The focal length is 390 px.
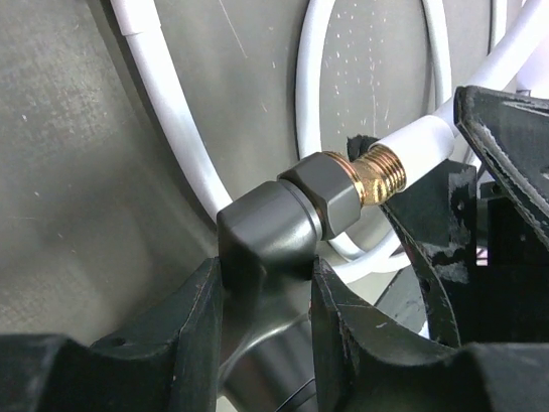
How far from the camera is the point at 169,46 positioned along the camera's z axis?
6.90 inches

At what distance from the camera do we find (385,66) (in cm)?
31.6

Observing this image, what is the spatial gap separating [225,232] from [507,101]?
0.379 feet

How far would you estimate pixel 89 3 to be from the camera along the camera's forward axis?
0.485 feet

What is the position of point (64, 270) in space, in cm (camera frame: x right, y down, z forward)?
(-8.6, 2.6, 15.7)

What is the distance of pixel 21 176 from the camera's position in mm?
140

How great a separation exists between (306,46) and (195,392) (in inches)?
7.84

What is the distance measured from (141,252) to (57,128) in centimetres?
6.5

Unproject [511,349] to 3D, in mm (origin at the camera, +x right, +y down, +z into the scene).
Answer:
(20, 12, 34)

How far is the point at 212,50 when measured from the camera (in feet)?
0.63

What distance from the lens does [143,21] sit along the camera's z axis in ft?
0.49

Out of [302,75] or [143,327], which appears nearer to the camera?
[143,327]

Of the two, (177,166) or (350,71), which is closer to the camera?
(177,166)

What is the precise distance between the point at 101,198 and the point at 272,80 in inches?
4.62

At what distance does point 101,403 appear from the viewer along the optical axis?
0.156ft

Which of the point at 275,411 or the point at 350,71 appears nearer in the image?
the point at 275,411

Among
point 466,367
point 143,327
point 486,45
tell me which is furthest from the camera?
point 486,45

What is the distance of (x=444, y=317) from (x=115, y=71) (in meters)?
0.18

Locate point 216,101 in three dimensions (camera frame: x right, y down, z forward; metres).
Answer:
(-0.030, -0.053, 0.200)

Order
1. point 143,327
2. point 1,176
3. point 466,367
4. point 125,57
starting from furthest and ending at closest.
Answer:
1. point 125,57
2. point 1,176
3. point 143,327
4. point 466,367

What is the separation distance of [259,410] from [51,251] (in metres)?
0.10

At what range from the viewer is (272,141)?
0.24 metres

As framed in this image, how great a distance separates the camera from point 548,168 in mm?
145
